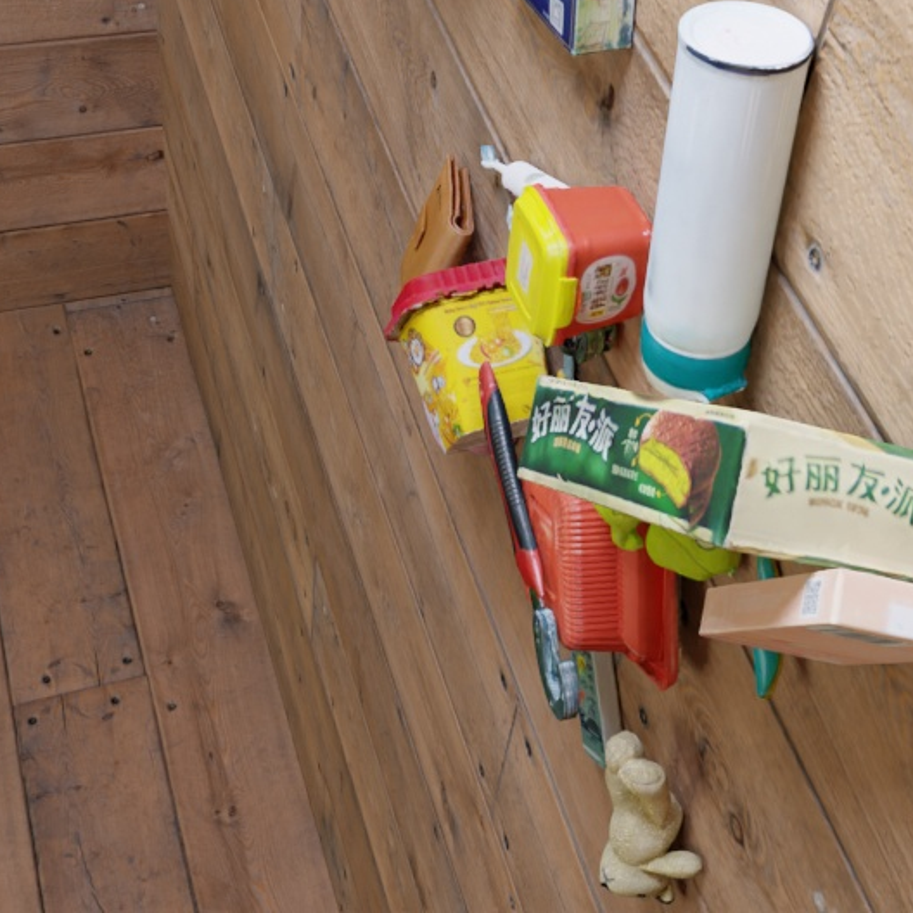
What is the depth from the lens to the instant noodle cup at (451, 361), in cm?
121.5
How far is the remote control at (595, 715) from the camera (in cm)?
122.8
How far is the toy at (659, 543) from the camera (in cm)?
96.8
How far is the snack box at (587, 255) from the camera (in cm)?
101.6
